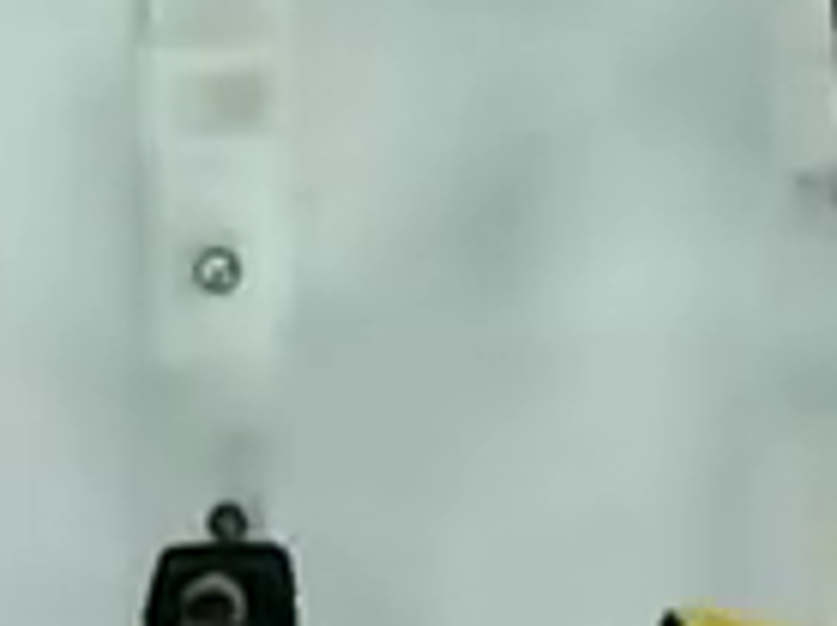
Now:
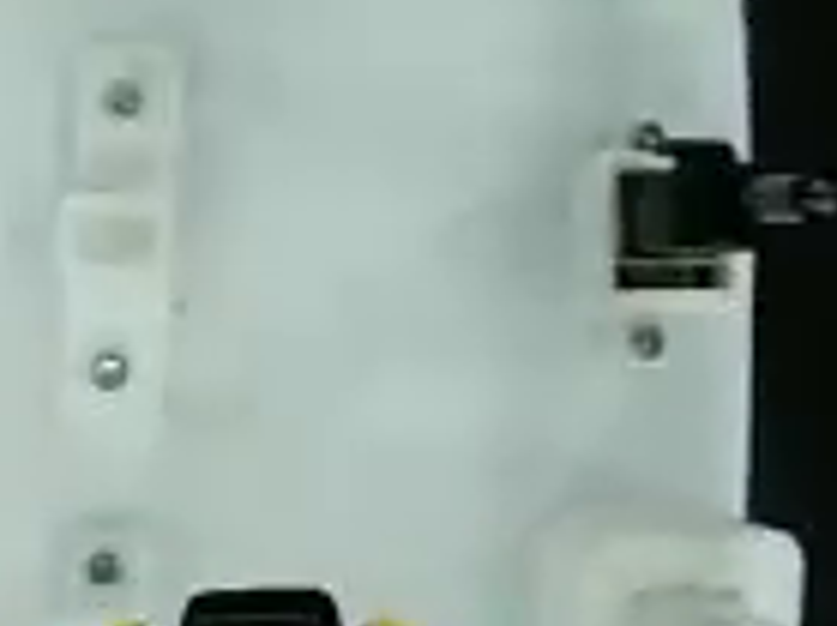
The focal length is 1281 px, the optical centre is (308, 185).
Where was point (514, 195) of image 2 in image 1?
[688, 32]
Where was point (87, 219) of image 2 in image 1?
[177, 79]
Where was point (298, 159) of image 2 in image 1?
out of view
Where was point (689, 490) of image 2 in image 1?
out of view
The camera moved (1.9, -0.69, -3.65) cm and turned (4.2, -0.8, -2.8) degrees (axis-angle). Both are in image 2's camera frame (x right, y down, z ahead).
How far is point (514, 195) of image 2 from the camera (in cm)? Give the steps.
In image 1: (688, 32)
Lens distortion: too large to triangulate
Estimated depth ≈ 18.6 cm
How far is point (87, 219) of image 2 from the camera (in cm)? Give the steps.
In image 1: (177, 79)
Lens distortion: small
With the camera's turn undone = (177, 79) rotated by (-4.2, 0.8, 2.8) degrees = (198, 167)
Shift in x = 198 - 87 = 111 px
Pixels from centre = 198 - 308 = -110 px
Depth = (focal length × move right - pixels from centre × move ahead) / shift = (1281 × 1.9 - (-110) × (-3.65)) / 111 = (2433.9 - 401.5) / 111 = 2032.4 / 111 = 18.3 cm
